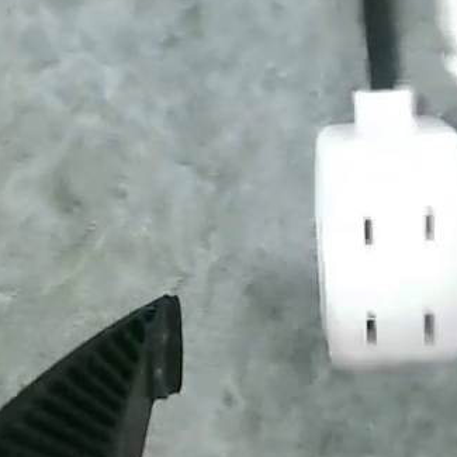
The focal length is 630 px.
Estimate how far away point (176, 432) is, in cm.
17.7
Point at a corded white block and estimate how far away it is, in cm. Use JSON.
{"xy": [393, 170], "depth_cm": 13.4}
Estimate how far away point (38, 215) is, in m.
0.149
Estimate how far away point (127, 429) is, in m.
0.097
